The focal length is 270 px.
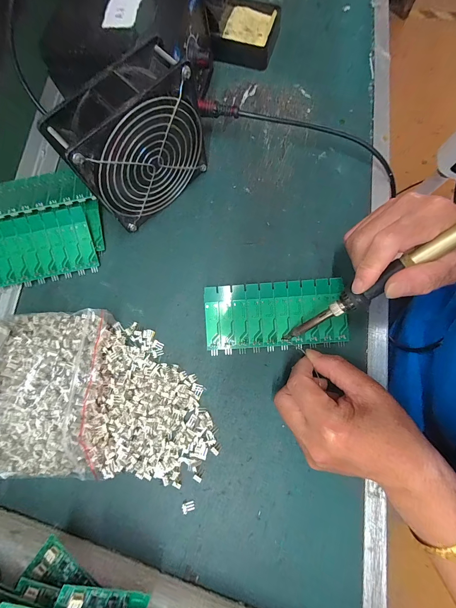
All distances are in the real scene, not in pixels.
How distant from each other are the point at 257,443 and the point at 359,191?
285 millimetres

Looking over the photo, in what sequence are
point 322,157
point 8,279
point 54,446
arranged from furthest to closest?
1. point 322,157
2. point 8,279
3. point 54,446

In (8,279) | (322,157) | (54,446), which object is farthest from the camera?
(322,157)

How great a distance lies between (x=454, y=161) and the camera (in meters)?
0.591

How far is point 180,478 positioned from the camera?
9.81 inches

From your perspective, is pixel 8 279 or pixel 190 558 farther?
pixel 8 279

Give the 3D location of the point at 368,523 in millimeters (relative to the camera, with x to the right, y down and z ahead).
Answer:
(123, 191, 239)

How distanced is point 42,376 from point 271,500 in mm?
230

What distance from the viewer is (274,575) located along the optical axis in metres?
0.233

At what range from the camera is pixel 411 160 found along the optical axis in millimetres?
1187

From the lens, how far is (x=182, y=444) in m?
0.251

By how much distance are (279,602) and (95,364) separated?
25.9 centimetres

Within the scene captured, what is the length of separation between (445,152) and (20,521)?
0.922m

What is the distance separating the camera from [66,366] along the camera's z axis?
0.827 ft

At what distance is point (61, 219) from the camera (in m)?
0.283

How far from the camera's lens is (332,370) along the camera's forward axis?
0.226 m

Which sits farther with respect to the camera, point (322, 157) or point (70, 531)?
point (322, 157)

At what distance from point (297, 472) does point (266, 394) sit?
0.240 ft

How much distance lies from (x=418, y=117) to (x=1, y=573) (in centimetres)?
174.6

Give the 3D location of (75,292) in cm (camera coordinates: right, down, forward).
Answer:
(-16.3, -1.2, 29.3)

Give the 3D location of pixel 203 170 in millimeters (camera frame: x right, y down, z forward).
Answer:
(-28, -152, 312)

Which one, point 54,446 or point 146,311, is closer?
point 54,446

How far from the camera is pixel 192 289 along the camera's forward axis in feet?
0.961
